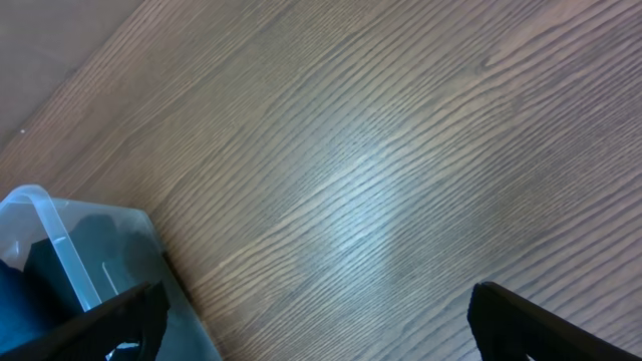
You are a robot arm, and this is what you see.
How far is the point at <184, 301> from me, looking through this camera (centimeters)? The z-distance from the camera to the point at <184, 301> is 38.3 centimeters.
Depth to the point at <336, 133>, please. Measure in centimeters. From the viewpoint of this photo, the point at <336, 133> is 36.8 centimeters away.
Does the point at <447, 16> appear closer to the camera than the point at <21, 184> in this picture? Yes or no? Yes.
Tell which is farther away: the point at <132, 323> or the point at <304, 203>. Of the point at <132, 323> and the point at <304, 203>, the more distant from the viewpoint is the point at <304, 203>.
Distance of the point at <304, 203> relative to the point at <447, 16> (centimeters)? The vector from the point at <447, 16> to the point at <304, 203> has a length of 25.6 centimeters.
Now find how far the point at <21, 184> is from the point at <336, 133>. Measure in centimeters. The point at <336, 133> and the point at <21, 184> are 50.0 centimeters apart.
